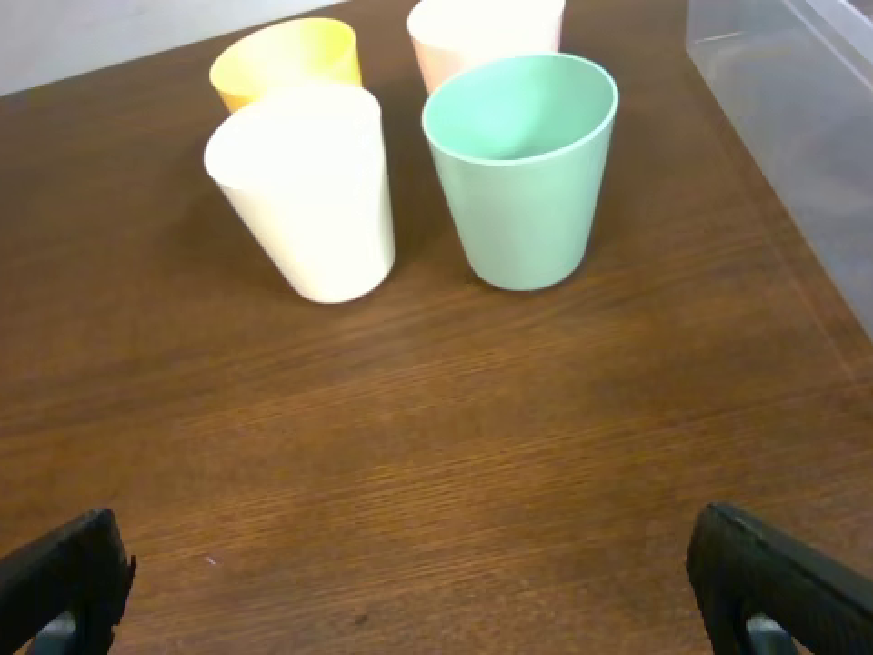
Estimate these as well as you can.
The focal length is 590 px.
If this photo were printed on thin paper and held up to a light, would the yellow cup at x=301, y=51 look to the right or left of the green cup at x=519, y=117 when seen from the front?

Left.

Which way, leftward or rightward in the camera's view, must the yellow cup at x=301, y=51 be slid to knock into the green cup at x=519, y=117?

Rightward.

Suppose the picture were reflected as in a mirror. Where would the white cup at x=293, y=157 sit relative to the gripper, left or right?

Right.

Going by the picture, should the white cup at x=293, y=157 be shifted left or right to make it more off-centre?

Left.

